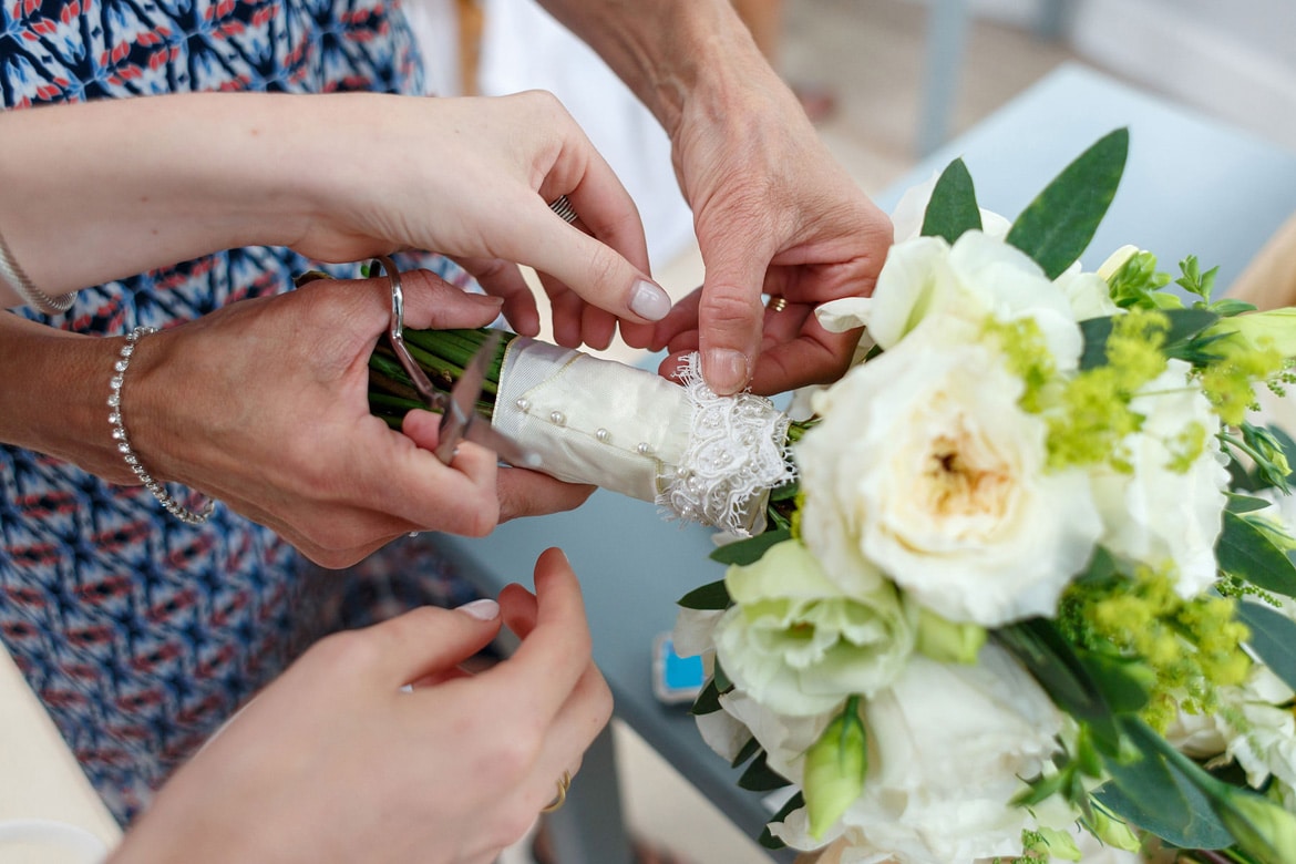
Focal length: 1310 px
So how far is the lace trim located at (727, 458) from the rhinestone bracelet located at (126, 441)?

The distance is about 0.225 m.

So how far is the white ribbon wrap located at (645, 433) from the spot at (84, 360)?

The distance is about 0.214 m.

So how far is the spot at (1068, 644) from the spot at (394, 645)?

The distance is about 0.198 m.

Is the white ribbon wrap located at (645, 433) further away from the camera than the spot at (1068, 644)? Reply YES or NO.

YES

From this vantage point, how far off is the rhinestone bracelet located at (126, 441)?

That's 0.492 m.

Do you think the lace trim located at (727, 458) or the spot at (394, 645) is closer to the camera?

the spot at (394, 645)

